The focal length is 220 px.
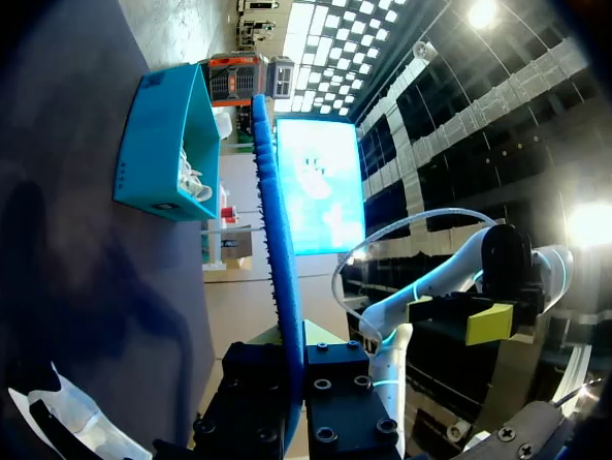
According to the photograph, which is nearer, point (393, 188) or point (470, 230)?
point (470, 230)

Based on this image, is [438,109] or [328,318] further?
[438,109]

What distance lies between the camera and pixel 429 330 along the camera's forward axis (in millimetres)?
4316

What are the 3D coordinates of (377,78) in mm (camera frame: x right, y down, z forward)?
(2286, -4812, 5431)

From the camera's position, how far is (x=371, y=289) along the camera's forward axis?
257.24 inches

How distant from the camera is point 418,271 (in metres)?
4.804

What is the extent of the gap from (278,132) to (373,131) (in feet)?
18.850

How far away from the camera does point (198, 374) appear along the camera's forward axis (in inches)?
23.70

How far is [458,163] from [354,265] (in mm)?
4664

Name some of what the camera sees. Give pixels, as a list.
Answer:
- insole [278,244]

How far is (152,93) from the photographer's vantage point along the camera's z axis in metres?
0.295

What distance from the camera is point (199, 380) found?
59.2 cm

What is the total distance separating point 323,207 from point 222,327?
5.026 feet

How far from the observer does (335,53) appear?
15.487 ft

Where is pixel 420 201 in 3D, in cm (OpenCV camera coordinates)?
(274.5, -70.8, 469.9)

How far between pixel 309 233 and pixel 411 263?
175.35 inches

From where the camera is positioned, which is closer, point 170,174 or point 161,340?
point 170,174

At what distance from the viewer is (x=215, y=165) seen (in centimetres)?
66.7
